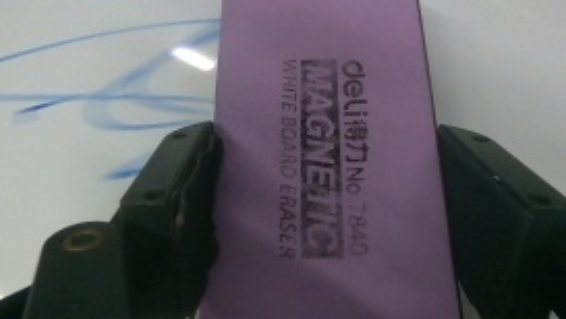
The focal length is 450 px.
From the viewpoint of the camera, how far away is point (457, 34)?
138 mm

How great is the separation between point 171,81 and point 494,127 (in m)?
0.098

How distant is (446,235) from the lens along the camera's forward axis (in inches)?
3.19

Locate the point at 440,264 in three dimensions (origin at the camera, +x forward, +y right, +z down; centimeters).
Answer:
(8.0, 2.7, 1.8)

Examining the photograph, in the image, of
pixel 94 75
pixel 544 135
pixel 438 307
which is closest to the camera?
pixel 438 307

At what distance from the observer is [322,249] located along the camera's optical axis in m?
0.081

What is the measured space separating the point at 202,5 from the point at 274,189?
0.092 m

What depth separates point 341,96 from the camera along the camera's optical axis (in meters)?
0.089

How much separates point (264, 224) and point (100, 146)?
0.250 feet

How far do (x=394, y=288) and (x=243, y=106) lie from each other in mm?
45

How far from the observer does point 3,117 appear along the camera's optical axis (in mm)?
144

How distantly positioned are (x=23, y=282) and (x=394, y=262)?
0.103 meters

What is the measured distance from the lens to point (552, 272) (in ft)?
0.218

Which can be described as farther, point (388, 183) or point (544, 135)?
point (544, 135)

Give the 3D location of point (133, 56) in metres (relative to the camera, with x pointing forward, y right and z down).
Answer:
(0.147, -0.049, -0.034)

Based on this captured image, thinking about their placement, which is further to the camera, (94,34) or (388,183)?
(94,34)

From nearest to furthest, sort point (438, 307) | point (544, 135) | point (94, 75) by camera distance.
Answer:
point (438, 307) → point (544, 135) → point (94, 75)

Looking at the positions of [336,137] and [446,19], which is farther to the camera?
[446,19]

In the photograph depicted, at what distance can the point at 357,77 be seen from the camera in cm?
9.0

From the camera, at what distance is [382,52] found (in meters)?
0.091

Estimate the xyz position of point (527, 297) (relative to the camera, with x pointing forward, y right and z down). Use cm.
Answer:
(6.8, 3.6, 2.0)

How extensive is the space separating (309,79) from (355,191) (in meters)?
0.024

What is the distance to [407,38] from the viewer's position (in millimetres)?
92
